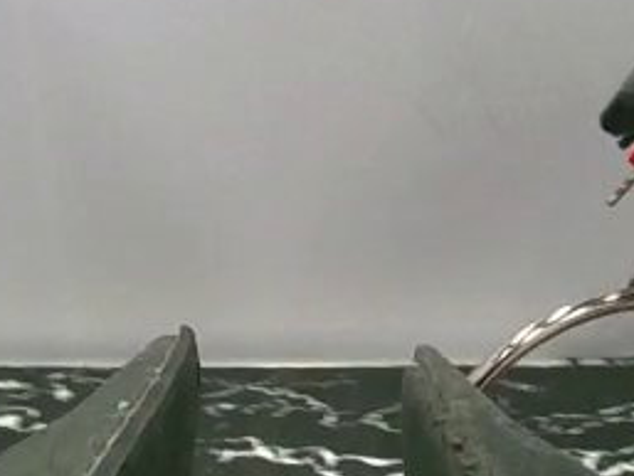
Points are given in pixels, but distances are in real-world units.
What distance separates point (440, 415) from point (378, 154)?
64.0 centimetres

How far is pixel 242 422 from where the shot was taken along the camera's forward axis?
71.7cm

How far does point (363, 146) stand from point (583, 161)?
6.59 inches

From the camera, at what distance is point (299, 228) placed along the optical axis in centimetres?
77.6

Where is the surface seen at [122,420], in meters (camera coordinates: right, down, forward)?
(-0.021, 0.020, 0.106)

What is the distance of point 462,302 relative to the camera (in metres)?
0.801

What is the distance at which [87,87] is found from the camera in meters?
0.731

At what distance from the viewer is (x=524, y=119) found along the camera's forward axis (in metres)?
0.724

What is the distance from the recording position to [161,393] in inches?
4.58

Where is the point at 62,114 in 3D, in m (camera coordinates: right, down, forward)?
(-0.196, -0.095, 0.744)

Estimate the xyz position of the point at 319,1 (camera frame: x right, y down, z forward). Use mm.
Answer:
(2, -169, 691)

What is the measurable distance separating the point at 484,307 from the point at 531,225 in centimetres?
8.2

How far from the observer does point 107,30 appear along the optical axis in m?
0.710

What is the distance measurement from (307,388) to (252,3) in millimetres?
294

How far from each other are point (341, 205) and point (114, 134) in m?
0.185

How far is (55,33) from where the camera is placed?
71.3cm

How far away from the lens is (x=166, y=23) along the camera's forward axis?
704 millimetres
